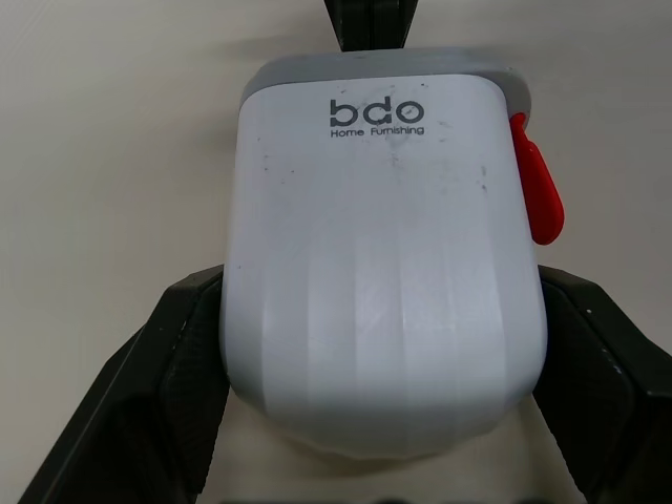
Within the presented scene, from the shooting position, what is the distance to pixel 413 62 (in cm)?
8.6

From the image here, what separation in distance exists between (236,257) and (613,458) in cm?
6.8

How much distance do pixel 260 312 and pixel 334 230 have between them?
19 millimetres

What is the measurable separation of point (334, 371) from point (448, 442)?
0.076ft

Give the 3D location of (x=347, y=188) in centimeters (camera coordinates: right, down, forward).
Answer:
(0.2, -1.2, 7.5)

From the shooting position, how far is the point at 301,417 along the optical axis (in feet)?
0.22

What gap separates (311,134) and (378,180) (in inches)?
0.67

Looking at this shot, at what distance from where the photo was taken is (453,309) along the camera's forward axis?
0.07m

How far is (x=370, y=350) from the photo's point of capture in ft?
0.21

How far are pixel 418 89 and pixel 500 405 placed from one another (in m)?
0.06

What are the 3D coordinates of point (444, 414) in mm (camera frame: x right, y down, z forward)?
(17, 25, 64)

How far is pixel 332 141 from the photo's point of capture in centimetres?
8.0

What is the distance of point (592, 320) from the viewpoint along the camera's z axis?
0.217 feet

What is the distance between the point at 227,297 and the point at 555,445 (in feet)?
0.22

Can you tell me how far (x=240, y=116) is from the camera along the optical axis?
9.3cm

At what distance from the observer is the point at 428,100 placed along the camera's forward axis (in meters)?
0.08

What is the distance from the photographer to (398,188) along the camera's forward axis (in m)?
0.07

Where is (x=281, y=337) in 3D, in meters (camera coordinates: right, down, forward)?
(-0.009, 0.014, 0.066)
